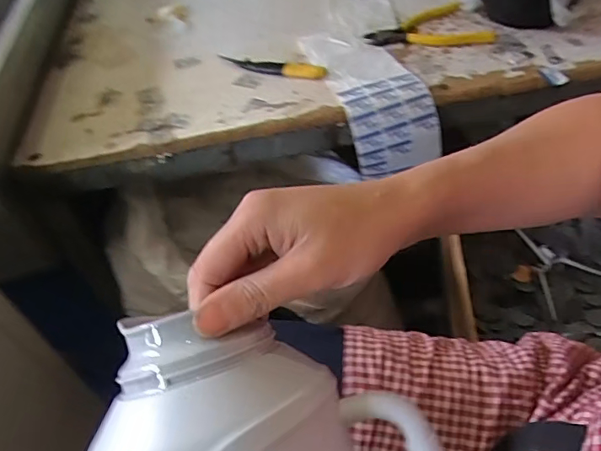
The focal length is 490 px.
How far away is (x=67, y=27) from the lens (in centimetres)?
81.6

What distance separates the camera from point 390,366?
1.432 feet

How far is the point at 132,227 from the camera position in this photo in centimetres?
68.0

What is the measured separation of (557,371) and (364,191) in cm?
30.9

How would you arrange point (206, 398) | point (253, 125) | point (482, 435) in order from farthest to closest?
point (253, 125) > point (482, 435) > point (206, 398)

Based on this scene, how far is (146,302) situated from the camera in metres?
0.711

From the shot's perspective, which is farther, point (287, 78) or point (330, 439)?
point (287, 78)

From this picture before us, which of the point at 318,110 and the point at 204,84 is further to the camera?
the point at 204,84

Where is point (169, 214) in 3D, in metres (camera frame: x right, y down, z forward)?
(-0.209, -0.017, 0.788)

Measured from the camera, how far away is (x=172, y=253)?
674mm

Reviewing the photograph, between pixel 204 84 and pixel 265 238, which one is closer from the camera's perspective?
pixel 265 238

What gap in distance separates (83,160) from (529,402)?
53.6cm

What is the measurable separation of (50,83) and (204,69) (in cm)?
22.7

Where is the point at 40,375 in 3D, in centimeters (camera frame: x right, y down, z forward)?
(-32.6, 18.8, 62.3)

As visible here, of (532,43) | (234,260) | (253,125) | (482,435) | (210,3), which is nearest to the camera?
(234,260)

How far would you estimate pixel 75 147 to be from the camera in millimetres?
602

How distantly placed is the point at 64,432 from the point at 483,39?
76.1 cm

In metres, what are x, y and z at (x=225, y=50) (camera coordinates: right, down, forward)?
(-0.112, -0.262, 0.742)

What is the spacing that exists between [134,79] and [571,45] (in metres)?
0.599

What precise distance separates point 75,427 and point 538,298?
66.4 cm

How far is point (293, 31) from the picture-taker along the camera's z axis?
75.4 centimetres

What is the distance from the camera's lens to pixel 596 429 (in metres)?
0.297

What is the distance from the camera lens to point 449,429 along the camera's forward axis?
1.376 ft
